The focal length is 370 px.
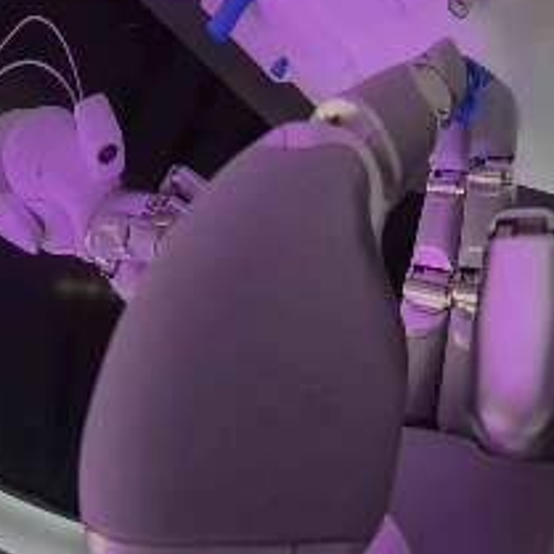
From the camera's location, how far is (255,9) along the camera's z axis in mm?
247

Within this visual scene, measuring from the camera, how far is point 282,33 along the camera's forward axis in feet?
0.835

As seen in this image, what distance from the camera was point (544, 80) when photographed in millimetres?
120

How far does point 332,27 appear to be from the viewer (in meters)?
0.211

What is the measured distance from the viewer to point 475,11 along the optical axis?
0.119m

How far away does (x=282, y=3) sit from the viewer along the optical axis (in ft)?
0.713
